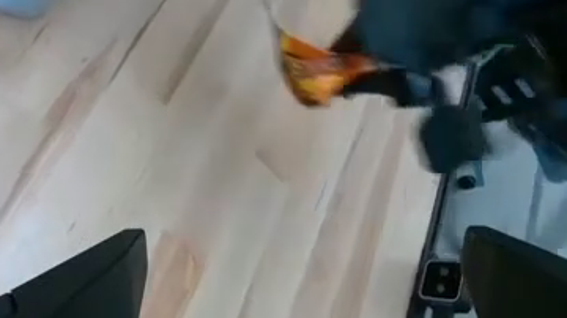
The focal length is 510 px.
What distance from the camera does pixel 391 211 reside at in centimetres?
52.9

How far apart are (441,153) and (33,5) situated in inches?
10.64

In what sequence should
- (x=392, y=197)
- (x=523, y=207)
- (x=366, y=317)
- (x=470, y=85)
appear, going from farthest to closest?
1. (x=523, y=207)
2. (x=470, y=85)
3. (x=392, y=197)
4. (x=366, y=317)

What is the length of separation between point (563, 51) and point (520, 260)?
222 mm

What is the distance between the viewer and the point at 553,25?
28.0 cm

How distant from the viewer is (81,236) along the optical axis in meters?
0.327

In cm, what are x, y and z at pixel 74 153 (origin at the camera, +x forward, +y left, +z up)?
(33.2, 13.9, 0.4)

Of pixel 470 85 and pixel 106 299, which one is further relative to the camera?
pixel 470 85

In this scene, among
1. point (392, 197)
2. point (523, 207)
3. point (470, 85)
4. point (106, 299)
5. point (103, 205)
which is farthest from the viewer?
point (523, 207)

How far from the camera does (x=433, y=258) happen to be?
1.747 feet

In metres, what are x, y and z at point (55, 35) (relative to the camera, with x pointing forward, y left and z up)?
(0.336, 0.154, 0.083)

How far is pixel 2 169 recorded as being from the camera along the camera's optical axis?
30.2 cm

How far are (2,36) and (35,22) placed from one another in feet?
0.078

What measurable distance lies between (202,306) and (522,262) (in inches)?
12.49

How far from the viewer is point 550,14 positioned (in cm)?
28.4

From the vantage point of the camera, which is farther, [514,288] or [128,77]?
[128,77]

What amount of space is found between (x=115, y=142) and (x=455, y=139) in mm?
227

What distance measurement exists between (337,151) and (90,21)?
0.823 ft

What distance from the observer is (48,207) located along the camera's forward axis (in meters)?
0.316

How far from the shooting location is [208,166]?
1.306 ft

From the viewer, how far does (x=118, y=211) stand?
346 mm

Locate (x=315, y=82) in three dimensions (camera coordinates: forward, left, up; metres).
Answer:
(0.382, -0.023, 0.057)

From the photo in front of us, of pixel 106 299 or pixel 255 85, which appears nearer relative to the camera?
pixel 106 299
